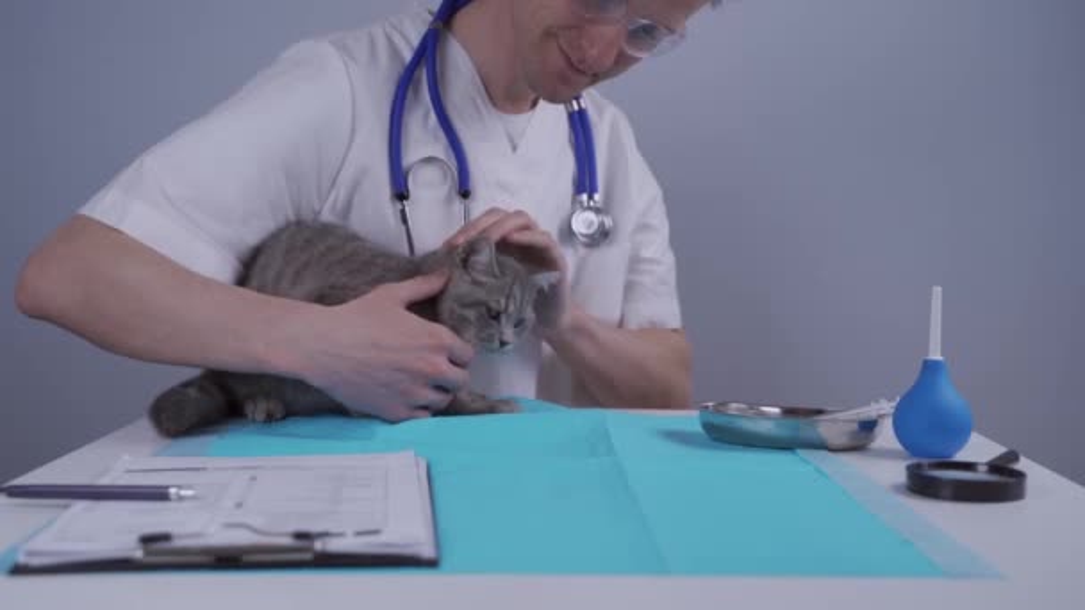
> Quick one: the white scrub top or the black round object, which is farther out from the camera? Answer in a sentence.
Looking at the black round object and the white scrub top, the one further back is the white scrub top.
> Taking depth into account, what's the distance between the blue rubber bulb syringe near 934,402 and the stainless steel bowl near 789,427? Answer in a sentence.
The real-world distance between the blue rubber bulb syringe near 934,402 and the stainless steel bowl near 789,427 is approximately 110 mm.
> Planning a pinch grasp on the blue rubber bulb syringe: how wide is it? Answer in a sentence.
A grasp on the blue rubber bulb syringe requires a jaw opening of about 53 mm.
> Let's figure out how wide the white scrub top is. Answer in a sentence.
The width of the white scrub top is 510 mm.
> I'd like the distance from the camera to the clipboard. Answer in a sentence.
The clipboard is at a depth of 891 mm.
